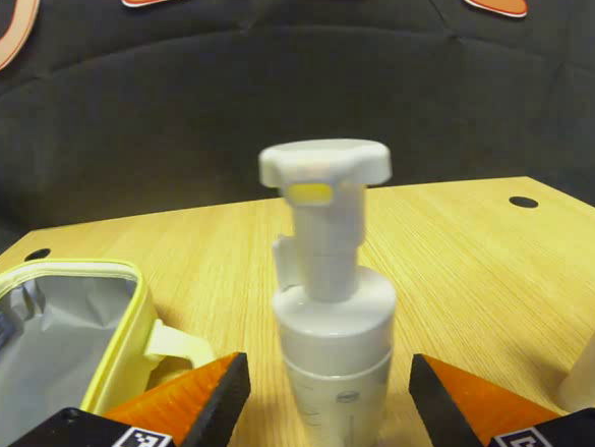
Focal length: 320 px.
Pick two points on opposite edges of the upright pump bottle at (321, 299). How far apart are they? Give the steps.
Real size: about 4.3 cm
Edges: (274, 303), (395, 293)
Size in pixels = sqrt((395 - 274)^2 + (303 - 293)^2) = 121 px
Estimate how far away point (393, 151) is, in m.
0.534
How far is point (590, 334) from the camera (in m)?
0.221
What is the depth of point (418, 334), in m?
0.256
